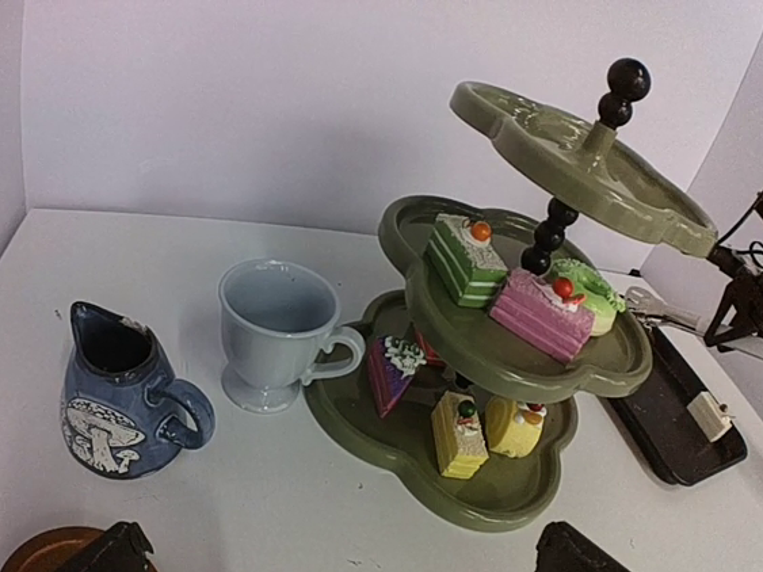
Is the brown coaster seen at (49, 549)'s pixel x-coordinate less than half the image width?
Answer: yes
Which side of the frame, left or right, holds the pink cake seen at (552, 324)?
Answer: right
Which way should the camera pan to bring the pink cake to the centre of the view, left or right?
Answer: right
